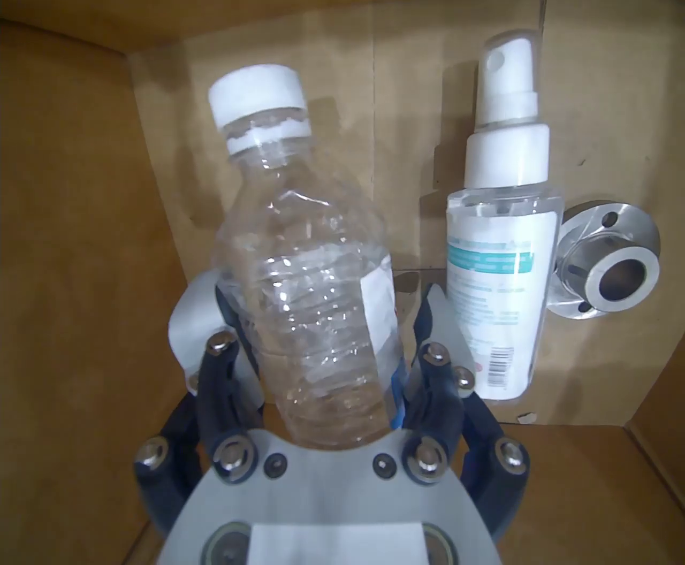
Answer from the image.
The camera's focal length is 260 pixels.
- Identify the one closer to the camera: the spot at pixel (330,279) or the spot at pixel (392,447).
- The spot at pixel (392,447)
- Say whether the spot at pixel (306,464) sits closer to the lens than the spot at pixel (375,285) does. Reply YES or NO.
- YES
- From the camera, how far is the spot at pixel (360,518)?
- Roughly 5.2 cm
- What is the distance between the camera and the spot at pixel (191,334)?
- Roughly 9.0 cm
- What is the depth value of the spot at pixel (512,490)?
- Roughly 6.1 cm
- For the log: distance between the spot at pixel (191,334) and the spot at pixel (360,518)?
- Roughly 7.5 cm
